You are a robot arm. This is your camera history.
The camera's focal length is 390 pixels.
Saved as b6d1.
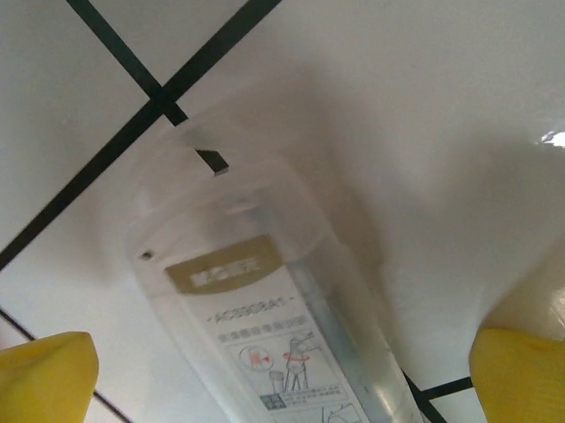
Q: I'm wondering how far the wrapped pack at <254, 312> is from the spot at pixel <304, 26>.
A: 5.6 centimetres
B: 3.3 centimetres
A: A
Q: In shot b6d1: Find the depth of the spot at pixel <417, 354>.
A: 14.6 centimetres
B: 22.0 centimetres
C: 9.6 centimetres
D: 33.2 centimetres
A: C
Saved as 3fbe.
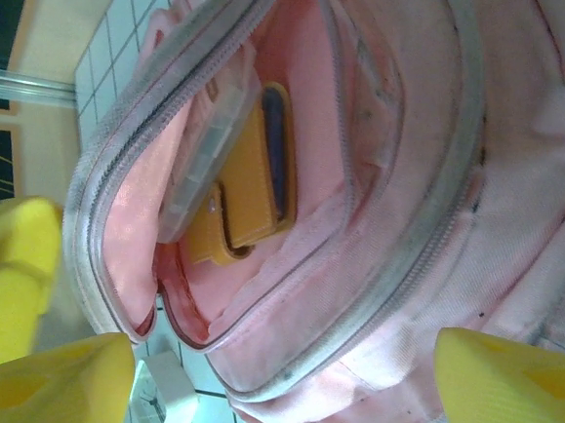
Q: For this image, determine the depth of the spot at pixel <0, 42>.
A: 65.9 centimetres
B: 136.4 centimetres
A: A
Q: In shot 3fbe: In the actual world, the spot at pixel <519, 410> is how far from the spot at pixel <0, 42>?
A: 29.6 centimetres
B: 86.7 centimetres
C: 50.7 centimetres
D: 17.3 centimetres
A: B
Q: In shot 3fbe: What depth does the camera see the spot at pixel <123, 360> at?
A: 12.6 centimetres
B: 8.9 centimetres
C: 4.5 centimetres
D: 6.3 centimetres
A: B
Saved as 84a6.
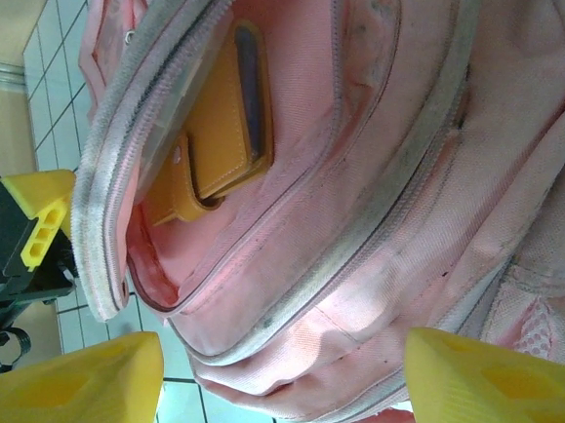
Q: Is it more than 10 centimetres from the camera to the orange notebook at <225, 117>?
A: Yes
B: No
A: A
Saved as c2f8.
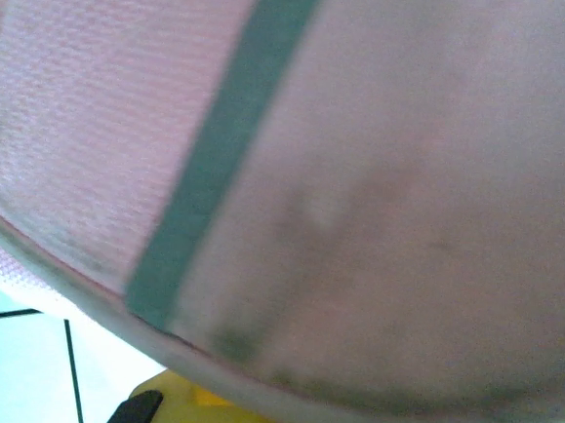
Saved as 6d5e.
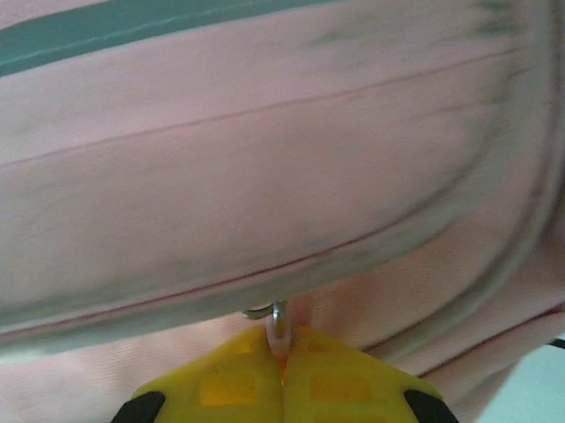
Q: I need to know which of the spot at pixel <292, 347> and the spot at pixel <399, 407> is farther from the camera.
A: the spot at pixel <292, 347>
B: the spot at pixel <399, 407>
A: A
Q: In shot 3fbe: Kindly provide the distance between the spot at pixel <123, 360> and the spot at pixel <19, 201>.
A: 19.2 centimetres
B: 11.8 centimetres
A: B
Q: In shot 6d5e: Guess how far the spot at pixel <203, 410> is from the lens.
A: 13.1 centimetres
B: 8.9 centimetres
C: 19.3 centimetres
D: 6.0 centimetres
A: D
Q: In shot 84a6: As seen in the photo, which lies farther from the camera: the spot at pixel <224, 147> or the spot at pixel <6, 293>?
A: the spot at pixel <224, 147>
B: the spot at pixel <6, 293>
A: B
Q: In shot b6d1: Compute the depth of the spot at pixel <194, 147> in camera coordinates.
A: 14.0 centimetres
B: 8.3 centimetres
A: B
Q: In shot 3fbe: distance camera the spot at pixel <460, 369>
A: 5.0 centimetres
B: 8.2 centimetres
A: B
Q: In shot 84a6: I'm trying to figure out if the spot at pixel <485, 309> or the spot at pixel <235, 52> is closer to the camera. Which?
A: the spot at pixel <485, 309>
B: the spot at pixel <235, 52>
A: A
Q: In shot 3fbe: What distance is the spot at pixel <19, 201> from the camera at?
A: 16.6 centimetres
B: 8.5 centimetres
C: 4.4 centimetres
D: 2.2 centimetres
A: A
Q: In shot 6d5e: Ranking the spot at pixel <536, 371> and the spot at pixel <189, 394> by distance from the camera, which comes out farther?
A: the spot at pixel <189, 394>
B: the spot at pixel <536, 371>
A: B
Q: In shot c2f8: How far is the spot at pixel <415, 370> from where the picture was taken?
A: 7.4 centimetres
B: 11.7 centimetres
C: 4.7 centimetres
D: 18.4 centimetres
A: A
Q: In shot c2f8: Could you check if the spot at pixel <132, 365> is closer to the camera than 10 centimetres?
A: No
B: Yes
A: A
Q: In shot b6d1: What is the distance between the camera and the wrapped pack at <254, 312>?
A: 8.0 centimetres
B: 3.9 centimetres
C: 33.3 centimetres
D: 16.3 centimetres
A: A
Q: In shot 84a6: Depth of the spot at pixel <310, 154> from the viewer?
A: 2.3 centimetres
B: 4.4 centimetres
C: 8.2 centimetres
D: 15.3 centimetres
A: D
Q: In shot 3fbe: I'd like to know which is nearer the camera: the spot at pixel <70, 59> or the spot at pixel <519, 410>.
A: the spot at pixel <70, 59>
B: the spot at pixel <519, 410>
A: B
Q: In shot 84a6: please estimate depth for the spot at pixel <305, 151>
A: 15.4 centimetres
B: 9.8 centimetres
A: A
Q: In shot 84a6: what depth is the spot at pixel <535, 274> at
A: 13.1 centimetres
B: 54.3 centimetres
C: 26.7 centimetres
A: A
